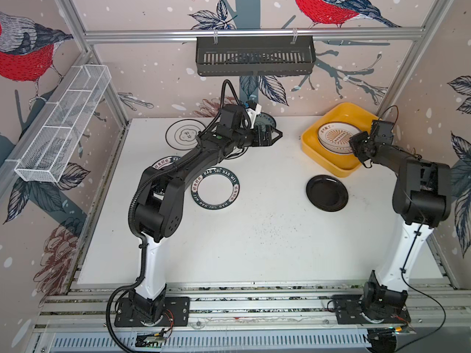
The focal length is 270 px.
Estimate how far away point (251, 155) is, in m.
1.089
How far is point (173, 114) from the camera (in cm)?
124.0
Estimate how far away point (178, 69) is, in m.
1.080
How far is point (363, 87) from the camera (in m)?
1.151
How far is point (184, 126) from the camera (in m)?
1.199
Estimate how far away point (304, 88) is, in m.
1.157
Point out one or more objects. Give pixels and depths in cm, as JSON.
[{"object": "black hanging wire basket", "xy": [236, 56], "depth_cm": 107.8}, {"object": "black round plate", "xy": [325, 191], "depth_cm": 96.8}]
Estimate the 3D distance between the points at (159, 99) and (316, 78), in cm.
68.7
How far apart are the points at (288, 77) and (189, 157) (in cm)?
66.3
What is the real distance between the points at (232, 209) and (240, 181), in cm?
11.8
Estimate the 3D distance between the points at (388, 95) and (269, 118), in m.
0.514
